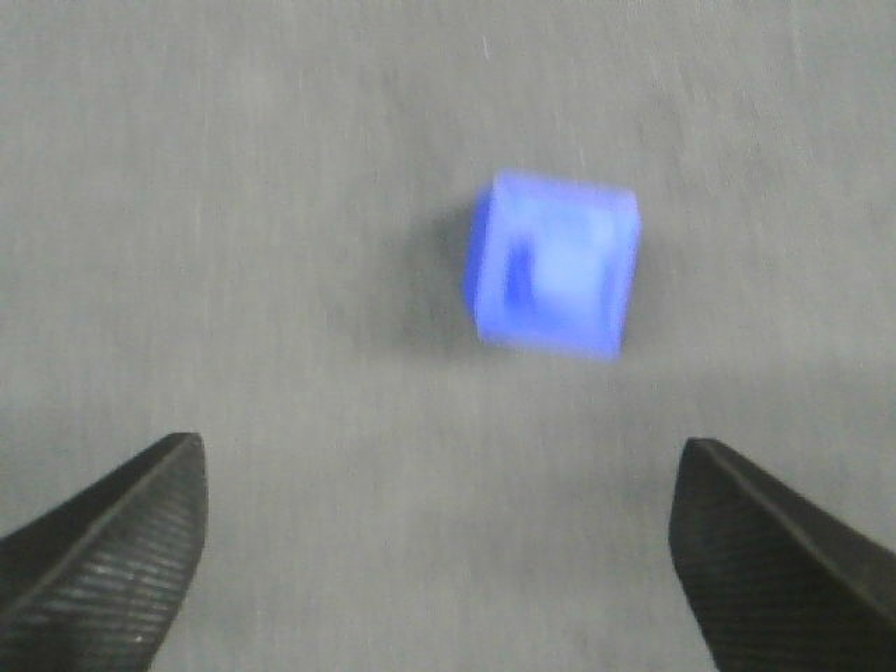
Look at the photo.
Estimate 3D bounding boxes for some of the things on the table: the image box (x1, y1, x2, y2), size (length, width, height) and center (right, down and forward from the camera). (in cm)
- blue cube: [463, 172, 641, 358], [6.5, 6.1, 8.6], [4.0, -2.9, 24.6] cm

